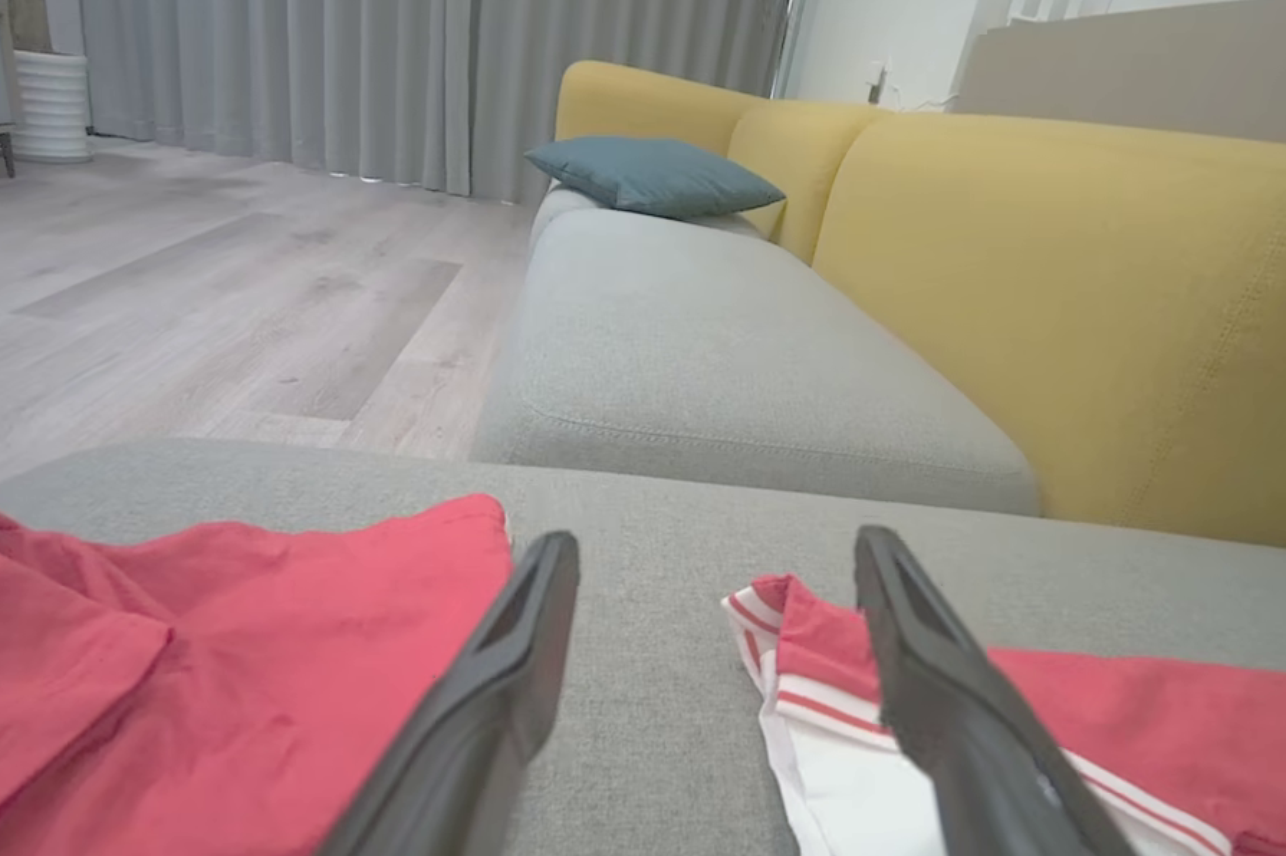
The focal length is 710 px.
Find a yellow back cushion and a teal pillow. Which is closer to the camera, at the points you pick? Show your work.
Yellow back cushion: at (1180, 296), depth ≈ 63.0 cm
Teal pillow: at (657, 177), depth ≈ 158.8 cm
Comparison: 63.0 < 158.8
Closer to the camera: yellow back cushion
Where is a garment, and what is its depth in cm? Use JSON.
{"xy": [101, 715], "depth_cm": 18.0}
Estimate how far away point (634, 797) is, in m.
0.232
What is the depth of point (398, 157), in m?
3.253
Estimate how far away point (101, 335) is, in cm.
128.8
